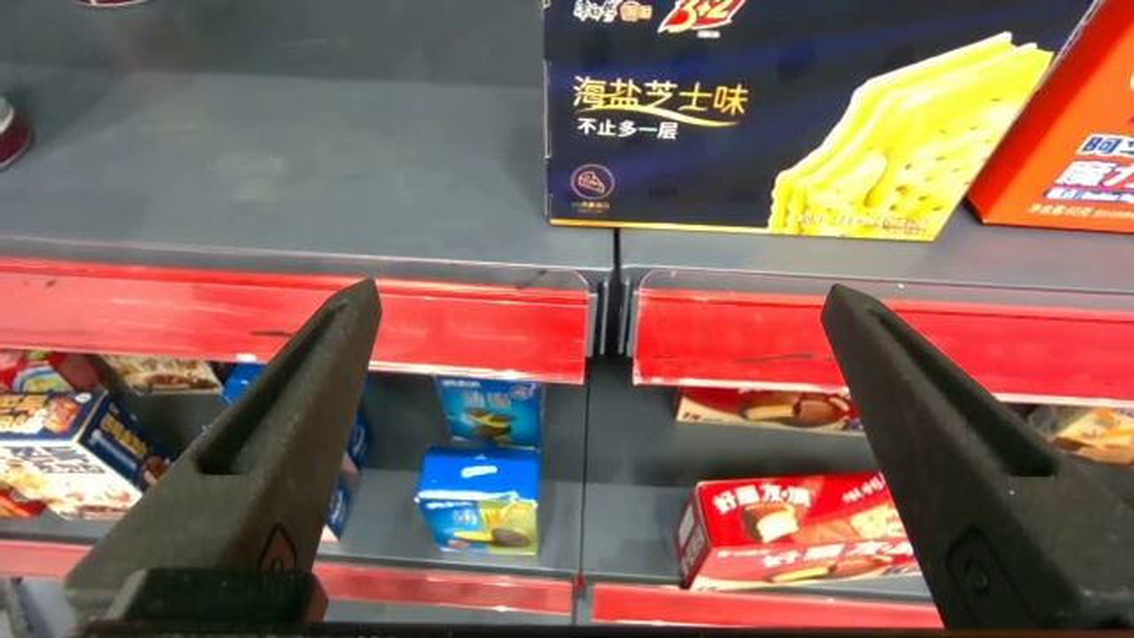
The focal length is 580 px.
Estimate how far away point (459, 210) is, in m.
0.254
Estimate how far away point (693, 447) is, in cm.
63.5
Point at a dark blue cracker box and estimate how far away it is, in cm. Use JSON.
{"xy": [479, 488], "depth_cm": 48.3}
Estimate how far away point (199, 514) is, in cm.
6.9
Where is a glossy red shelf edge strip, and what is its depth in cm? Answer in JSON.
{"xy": [628, 603], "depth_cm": 55.1}
